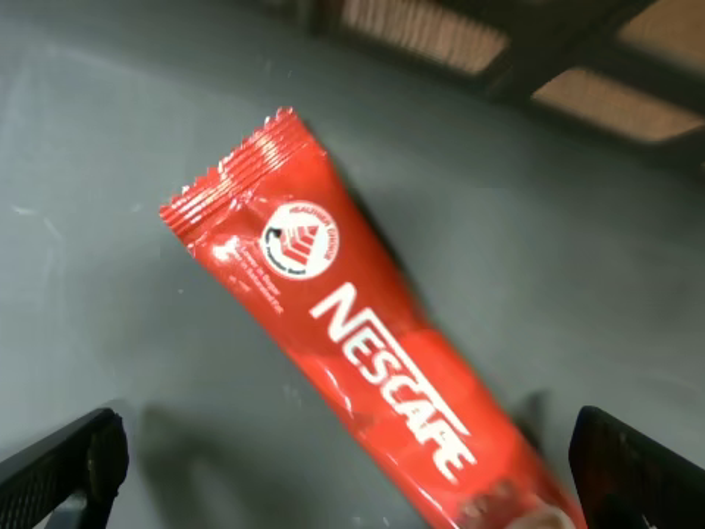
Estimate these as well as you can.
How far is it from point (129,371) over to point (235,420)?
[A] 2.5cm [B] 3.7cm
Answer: [A]
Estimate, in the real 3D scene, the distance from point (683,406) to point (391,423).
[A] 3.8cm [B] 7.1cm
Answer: [B]
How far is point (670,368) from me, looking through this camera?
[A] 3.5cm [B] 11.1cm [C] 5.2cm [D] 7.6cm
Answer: [B]
